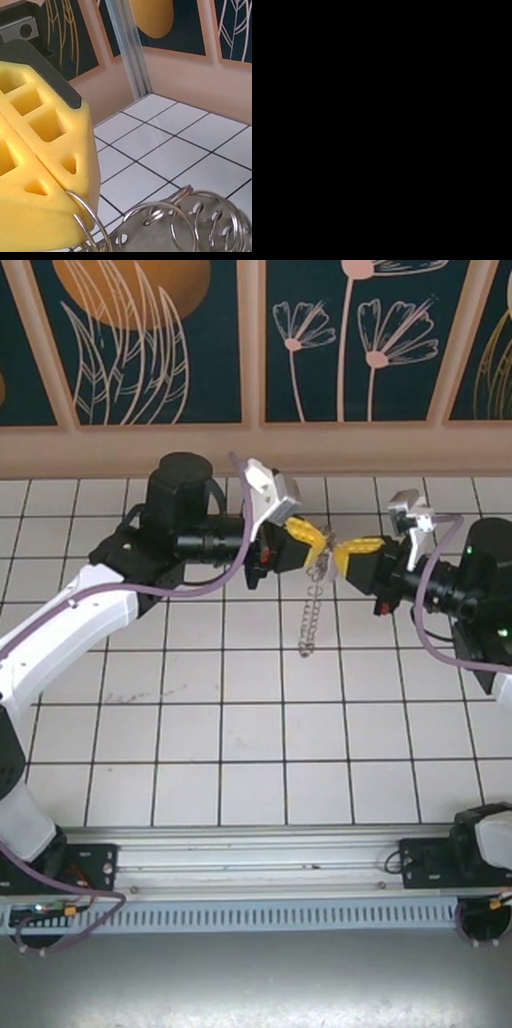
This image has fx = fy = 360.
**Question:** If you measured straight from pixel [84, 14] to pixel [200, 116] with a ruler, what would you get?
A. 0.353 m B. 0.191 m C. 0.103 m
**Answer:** A

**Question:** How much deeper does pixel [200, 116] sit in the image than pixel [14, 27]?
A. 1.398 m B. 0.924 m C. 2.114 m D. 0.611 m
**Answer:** D

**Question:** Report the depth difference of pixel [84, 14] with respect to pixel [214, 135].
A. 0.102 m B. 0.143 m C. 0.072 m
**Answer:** B

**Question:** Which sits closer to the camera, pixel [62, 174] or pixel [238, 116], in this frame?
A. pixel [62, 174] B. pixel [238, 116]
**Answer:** A

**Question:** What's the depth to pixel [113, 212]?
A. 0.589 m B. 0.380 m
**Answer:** A

